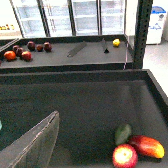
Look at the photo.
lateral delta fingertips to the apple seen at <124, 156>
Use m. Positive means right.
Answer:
0.051
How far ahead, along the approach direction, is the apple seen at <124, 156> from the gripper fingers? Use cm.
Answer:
18.1
